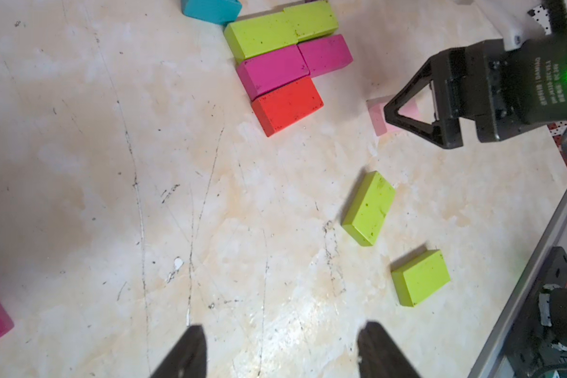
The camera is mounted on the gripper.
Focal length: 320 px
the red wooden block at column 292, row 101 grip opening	30 mm
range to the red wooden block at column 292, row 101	273 mm
